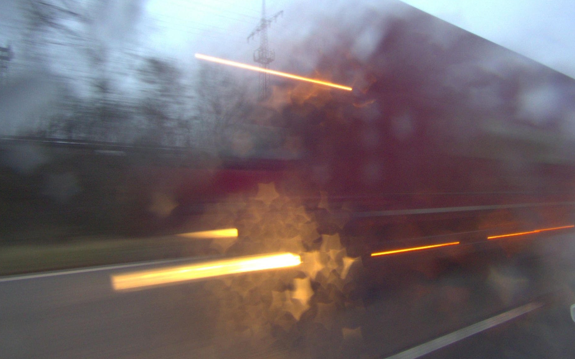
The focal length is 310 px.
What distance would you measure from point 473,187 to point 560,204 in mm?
3128

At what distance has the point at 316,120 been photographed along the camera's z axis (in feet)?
17.8

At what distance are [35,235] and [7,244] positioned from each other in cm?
209

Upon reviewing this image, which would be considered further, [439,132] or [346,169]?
[439,132]

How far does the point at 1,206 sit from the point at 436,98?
1127 cm

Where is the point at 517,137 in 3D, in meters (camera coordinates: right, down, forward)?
(3.85, -0.67, 5.28)

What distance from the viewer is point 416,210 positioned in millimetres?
4226

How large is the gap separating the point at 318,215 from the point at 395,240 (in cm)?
118

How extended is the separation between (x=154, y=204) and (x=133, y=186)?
891 millimetres

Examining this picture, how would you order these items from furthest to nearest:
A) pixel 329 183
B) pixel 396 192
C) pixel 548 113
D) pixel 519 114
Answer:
1. pixel 548 113
2. pixel 519 114
3. pixel 396 192
4. pixel 329 183

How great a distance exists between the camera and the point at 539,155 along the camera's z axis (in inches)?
225

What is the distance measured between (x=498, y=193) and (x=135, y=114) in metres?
11.1

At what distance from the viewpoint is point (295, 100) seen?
5076 millimetres

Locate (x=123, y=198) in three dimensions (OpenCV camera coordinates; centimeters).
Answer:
(-541, 62, 1020)

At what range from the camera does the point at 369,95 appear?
3.84 meters

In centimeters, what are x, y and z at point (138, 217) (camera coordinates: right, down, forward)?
(-564, 140, 1177)

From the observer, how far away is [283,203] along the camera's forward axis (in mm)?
4047

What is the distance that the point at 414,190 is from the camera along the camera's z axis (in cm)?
423

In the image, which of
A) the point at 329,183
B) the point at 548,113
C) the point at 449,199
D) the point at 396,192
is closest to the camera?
the point at 329,183

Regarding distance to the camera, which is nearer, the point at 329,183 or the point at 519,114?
the point at 329,183

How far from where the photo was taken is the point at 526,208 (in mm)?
5554

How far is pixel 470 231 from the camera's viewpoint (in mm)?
4520

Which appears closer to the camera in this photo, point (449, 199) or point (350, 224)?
point (350, 224)
